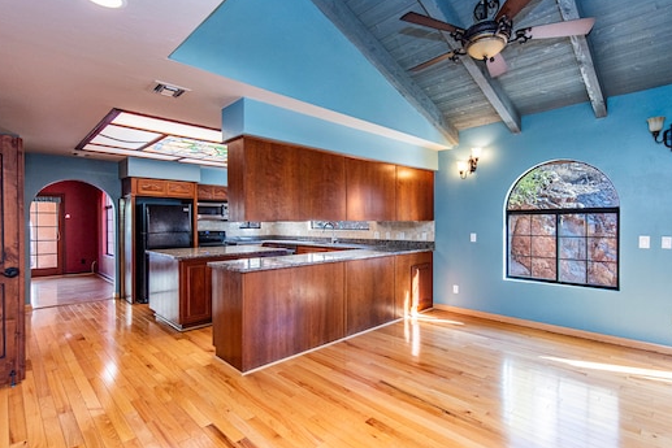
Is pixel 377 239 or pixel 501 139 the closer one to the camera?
pixel 501 139

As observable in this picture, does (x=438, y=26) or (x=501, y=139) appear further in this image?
(x=501, y=139)

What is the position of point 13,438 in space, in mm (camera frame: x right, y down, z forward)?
(-1902, 1269, 2274)

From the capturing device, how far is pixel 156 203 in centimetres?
595

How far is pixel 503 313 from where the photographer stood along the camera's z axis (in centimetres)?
448

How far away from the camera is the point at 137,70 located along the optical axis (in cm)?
265

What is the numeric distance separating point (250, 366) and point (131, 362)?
114cm

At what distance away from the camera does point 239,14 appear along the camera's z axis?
271cm

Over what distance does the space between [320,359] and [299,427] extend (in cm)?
111

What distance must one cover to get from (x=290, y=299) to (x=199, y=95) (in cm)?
196

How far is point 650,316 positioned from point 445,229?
2.41 meters

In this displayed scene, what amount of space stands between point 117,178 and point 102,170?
253 millimetres

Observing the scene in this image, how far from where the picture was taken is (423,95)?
4291 mm

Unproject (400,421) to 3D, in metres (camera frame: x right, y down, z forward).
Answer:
(0.43, 1.28, 2.34)

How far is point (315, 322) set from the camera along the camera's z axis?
12.0 ft

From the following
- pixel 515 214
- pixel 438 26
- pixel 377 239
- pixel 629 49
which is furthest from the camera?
pixel 377 239

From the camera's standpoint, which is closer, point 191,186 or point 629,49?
point 629,49

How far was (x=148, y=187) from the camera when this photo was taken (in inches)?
235

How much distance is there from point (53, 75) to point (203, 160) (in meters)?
3.18

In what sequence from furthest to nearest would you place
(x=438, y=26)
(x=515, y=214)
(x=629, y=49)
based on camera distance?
(x=515, y=214)
(x=629, y=49)
(x=438, y=26)

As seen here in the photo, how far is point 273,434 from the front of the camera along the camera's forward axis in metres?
2.25

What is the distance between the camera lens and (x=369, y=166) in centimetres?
447

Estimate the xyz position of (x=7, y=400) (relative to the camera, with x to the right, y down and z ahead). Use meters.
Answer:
(-2.35, 1.27, 2.75)
